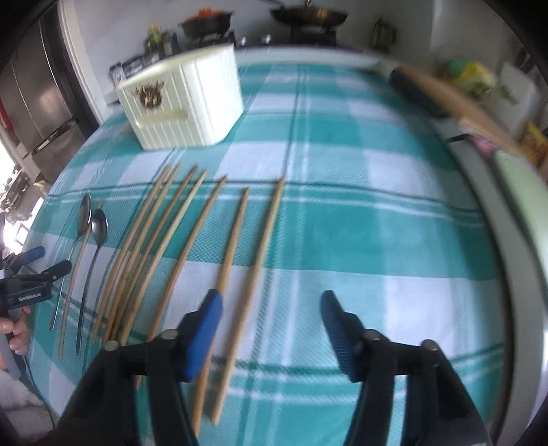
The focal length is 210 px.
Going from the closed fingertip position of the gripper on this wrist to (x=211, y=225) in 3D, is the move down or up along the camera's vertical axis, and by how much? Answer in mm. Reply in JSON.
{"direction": "up", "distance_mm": 47}

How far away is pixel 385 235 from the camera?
0.176 meters

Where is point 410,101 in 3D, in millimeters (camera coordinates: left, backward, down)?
(-321, -326, -311)

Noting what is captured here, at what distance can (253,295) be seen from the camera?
0.526ft

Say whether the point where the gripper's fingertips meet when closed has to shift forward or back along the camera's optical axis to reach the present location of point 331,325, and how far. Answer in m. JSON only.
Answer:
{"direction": "back", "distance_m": 0.038}

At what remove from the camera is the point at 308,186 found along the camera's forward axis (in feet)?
0.699

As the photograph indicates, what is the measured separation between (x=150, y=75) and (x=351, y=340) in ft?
1.020

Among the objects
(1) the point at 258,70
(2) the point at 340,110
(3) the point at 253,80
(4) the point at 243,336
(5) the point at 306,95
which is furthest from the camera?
(1) the point at 258,70

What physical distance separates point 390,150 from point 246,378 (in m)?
0.310

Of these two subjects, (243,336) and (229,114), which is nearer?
(243,336)

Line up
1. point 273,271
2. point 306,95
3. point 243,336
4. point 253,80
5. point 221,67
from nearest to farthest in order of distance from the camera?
point 243,336, point 273,271, point 221,67, point 306,95, point 253,80

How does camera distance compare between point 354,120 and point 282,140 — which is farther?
point 354,120

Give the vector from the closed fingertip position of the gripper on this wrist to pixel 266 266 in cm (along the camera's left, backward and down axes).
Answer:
(0.4, -4.3, -1.2)

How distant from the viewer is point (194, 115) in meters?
0.220

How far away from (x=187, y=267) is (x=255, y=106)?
301 mm

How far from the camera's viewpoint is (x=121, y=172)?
26.8 centimetres

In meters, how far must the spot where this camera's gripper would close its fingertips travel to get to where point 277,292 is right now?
0.032

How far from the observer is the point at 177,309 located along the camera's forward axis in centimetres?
15.7

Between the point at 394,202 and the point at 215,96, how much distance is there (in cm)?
24.9

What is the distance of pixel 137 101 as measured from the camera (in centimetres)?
20.1

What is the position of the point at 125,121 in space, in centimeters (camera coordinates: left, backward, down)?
(38.3, -39.6, -30.6)

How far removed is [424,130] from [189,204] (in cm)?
41.1

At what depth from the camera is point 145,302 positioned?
161 mm

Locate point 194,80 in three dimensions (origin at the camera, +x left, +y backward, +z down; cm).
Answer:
(8.7, -18.0, -17.9)

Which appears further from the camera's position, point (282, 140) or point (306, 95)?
point (306, 95)

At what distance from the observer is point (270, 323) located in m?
0.148

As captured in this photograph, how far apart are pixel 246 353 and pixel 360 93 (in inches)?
19.63
